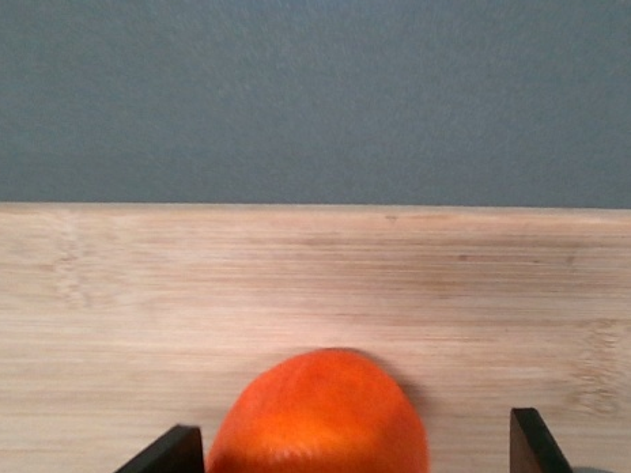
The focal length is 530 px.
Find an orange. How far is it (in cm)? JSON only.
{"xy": [320, 460], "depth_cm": 13.8}
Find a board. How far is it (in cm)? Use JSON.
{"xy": [113, 324], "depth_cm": 18.3}
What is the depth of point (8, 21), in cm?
17.5
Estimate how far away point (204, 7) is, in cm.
17.3
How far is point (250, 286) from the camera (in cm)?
17.8
